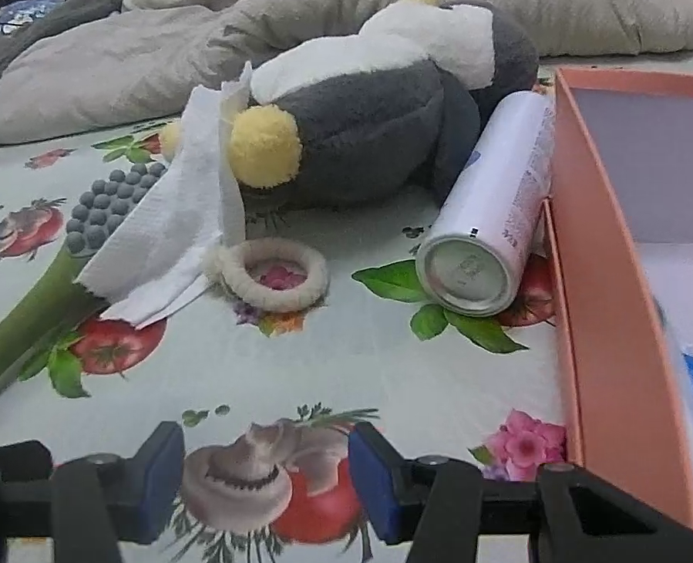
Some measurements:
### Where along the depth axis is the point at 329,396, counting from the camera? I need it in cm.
It's about 29.5 cm away.

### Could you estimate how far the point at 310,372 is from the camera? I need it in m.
0.308 m from the camera.

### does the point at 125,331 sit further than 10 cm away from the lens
Yes.

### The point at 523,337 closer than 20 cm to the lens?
No.

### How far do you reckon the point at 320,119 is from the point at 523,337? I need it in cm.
I get 16.9 cm.

